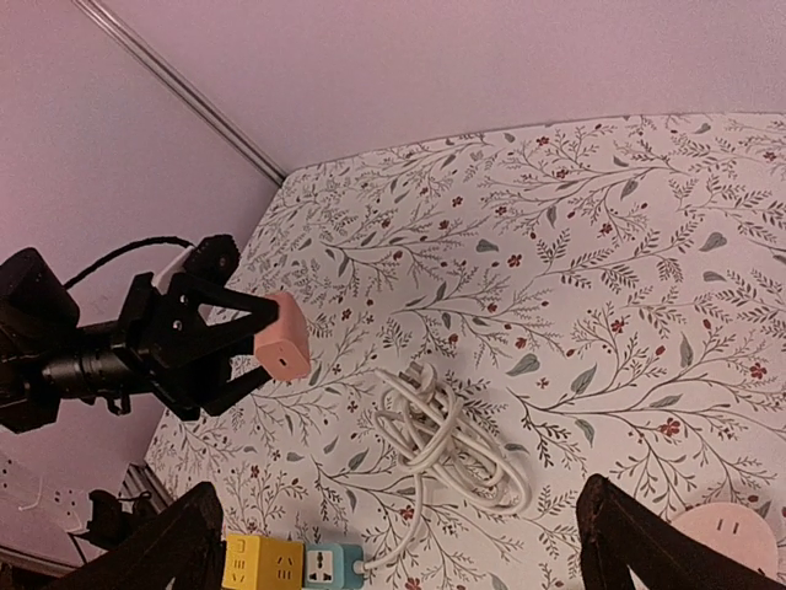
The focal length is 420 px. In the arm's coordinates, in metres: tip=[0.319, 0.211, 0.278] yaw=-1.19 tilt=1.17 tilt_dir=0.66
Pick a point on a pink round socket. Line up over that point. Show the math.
Pink round socket: pixel (714, 523)
Spot straight below the gripper: (586, 529)
Offset right in the image: about 0.098 m
Offset up in the image: about -0.023 m
Image right, in the arm's axes = (cos(yaw), sin(yaw)) = (cos(-1.19), sin(-1.19)) = (0.372, -0.928)
Image up, in the arm's axes = (-sin(yaw), cos(yaw)) = (0.928, 0.372)
Move = offset right * image right + offset up * image up = 0.098 * (0.372, -0.928) + (-0.023) * (0.928, 0.372) = (0.015, -0.100) m
New position = tip + move = (0.319, 0.211) + (0.015, -0.100) = (0.334, 0.111) m
Distance to move = sqrt(0.015^2 + (-0.100)^2) = 0.101 m
Lined up before moving (within 0.02 m)? 0.101 >= 0.02, so no
